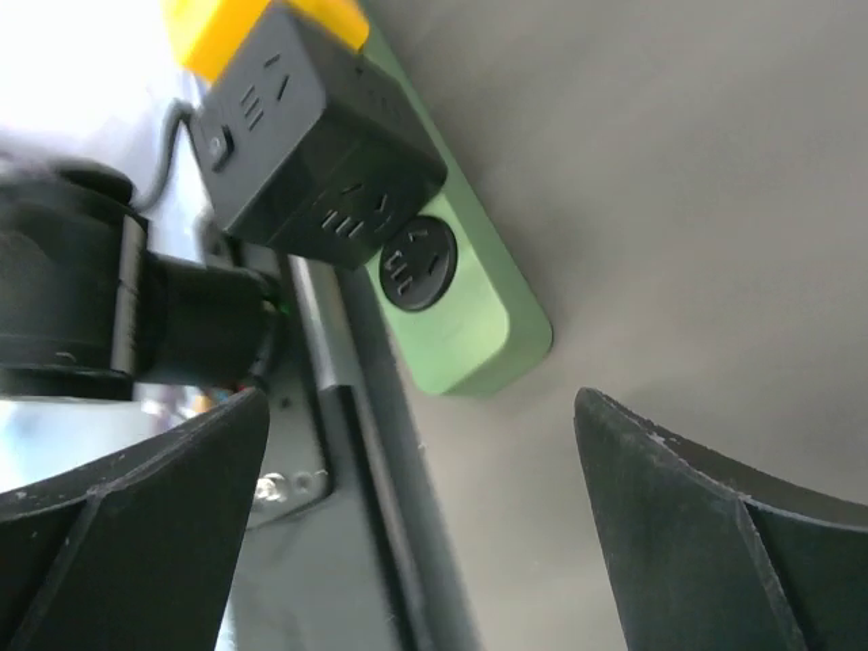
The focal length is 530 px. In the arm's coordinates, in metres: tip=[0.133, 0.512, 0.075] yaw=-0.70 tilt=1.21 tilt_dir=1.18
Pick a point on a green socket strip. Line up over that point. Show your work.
Green socket strip: pixel (483, 335)
Where the gripper would land: (523, 414)
Gap right in the picture ~ 0.001 m
Gap up in the picture ~ 0.025 m
Picture right, in the arm's axes = (cos(yaw), sin(yaw)) = (cos(-0.70), sin(-0.70)) = (0.765, -0.644)
Picture up, in the arm's axes = (-sin(yaw), cos(yaw)) = (0.644, 0.765)
Move = gap right * picture right + gap up * picture up = 0.001 * (0.765, -0.644) + 0.025 * (0.644, 0.765) = (0.017, 0.018) m
Goal = tip + move = (0.133, 0.512) + (0.017, 0.018) = (0.150, 0.530) m
Length of the move = sqrt(0.017**2 + 0.018**2) = 0.025 m
Lined up to begin with (within 0.02 m)? 0.025 >= 0.02, so no
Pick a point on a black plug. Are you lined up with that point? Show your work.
Black plug: pixel (318, 156)
Where the gripper would land: (523, 414)
Gap right in the picture ~ -0.021 m
Gap up in the picture ~ 0.074 m
Picture right, in the arm's axes = (cos(yaw), sin(yaw)) = (cos(-0.70), sin(-0.70)) = (0.765, -0.644)
Picture up, in the arm's axes = (-sin(yaw), cos(yaw)) = (0.644, 0.765)
Move = gap right * picture right + gap up * picture up = -0.021 * (0.765, -0.644) + 0.074 * (0.644, 0.765) = (0.032, 0.070) m
Goal = tip + move = (0.133, 0.512) + (0.032, 0.070) = (0.165, 0.582) m
Length of the move = sqrt(0.032**2 + 0.070**2) = 0.077 m
Lined up (within 0.02 m)? 0.077 >= 0.02, so no
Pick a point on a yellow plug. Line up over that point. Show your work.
Yellow plug: pixel (206, 27)
Where the gripper would land: (523, 414)
Gap right in the picture ~ -0.084 m
Gap up in the picture ~ 0.149 m
Picture right, in the arm's axes = (cos(yaw), sin(yaw)) = (cos(-0.70), sin(-0.70)) = (0.765, -0.644)
Picture up, in the arm's axes = (-sin(yaw), cos(yaw)) = (0.644, 0.765)
Move = gap right * picture right + gap up * picture up = -0.084 * (0.765, -0.644) + 0.149 * (0.644, 0.765) = (0.032, 0.168) m
Goal = tip + move = (0.133, 0.512) + (0.032, 0.168) = (0.165, 0.680) m
Length of the move = sqrt(0.032**2 + 0.168**2) = 0.171 m
Lined up to begin with (within 0.02 m)? 0.171 >= 0.02, so no
